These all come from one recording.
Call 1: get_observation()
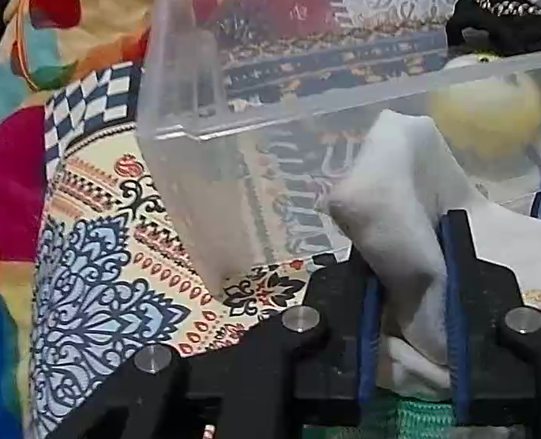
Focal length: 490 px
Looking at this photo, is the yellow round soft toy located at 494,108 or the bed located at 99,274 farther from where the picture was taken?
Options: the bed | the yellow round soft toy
the bed
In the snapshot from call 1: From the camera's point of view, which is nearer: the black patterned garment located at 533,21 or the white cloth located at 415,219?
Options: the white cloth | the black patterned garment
the white cloth
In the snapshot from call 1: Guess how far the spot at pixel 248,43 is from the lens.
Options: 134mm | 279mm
279mm
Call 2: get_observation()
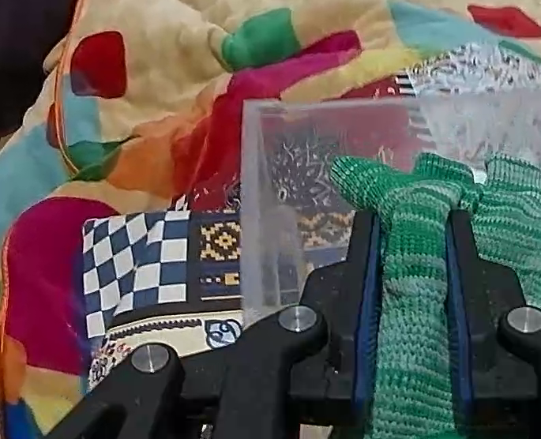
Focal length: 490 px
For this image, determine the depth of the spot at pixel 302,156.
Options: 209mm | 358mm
209mm
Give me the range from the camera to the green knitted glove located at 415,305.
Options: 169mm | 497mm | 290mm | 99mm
99mm
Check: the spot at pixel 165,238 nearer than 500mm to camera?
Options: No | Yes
Yes
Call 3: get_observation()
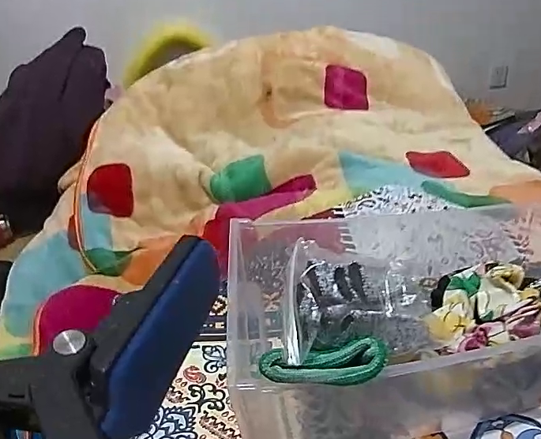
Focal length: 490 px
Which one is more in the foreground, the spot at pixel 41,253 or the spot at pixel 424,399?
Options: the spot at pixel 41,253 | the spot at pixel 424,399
the spot at pixel 424,399
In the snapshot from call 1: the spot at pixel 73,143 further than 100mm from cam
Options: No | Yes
Yes
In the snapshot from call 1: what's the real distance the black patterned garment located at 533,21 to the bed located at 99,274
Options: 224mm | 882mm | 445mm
224mm
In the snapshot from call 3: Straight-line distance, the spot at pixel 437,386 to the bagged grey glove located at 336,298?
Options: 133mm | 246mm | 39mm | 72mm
72mm
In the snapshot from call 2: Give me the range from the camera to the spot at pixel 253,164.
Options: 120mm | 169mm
169mm
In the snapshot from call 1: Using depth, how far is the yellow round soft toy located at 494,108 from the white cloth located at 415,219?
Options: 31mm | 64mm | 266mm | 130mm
64mm
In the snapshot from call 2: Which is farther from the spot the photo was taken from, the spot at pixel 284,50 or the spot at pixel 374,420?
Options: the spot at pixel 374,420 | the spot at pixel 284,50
the spot at pixel 284,50
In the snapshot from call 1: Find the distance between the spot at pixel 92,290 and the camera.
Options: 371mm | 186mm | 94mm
186mm
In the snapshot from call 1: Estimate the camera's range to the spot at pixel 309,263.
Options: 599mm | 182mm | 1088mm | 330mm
182mm
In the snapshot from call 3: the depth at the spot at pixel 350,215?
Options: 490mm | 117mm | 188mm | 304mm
490mm
